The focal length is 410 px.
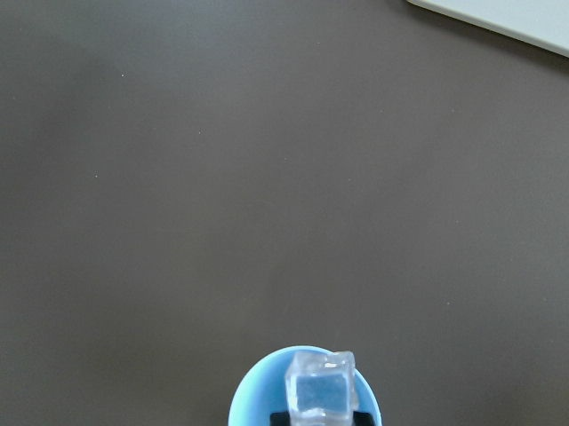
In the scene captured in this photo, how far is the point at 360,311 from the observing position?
29.7 centimetres

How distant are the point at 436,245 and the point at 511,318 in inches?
2.71

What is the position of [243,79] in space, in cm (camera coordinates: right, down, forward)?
(-3.9, -12.3, 38.1)

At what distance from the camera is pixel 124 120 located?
15.18 inches

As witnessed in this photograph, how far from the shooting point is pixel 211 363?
30.0 centimetres

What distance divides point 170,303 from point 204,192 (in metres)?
0.095

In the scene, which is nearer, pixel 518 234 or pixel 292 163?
pixel 518 234

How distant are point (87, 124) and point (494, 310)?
1.248 ft

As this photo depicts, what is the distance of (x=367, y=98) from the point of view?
0.355 m

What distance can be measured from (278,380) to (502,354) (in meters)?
0.159

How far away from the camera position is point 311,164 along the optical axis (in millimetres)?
342

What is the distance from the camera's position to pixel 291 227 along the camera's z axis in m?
0.326

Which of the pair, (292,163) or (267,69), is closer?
(292,163)

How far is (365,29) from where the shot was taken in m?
0.380

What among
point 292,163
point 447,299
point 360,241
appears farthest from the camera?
point 292,163

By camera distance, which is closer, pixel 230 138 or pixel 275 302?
pixel 275 302

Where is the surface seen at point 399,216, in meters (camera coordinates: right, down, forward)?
(0.088, 0.004, 0.316)

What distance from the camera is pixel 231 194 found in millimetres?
343

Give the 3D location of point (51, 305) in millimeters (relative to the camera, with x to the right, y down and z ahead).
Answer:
(-190, 77, 333)

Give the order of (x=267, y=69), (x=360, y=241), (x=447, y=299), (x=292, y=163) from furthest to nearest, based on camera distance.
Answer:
1. (x=267, y=69)
2. (x=292, y=163)
3. (x=360, y=241)
4. (x=447, y=299)

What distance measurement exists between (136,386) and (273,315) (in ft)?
0.371

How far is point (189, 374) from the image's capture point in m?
0.299

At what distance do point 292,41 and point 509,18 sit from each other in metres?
0.192
